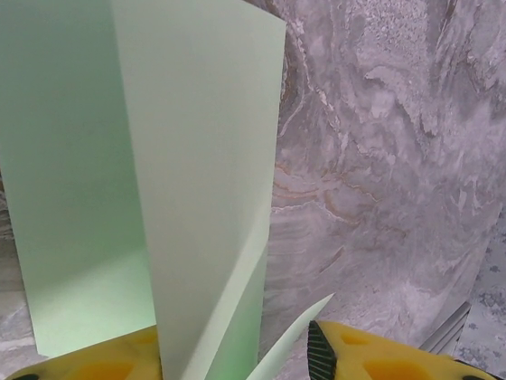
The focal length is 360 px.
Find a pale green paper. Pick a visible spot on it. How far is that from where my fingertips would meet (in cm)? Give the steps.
Where the fingertips would meet: pixel (248, 340), depth ≈ 9.3 cm
Pale green paper: pixel (45, 42), depth ≈ 8.1 cm
Forward = object depth - fingertip depth = 8.1 - 9.3 = -1.2 cm
Right of the fingertips ≈ -4.7 cm
Down from the fingertips ≈ -7.3 cm
Distance = √(forward² + right² + down²) = √((-1.2)² + (-4.7)² + (-7.3)²) = 8.8 cm
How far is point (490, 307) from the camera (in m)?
0.596
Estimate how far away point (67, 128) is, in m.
0.090
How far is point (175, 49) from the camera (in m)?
0.103
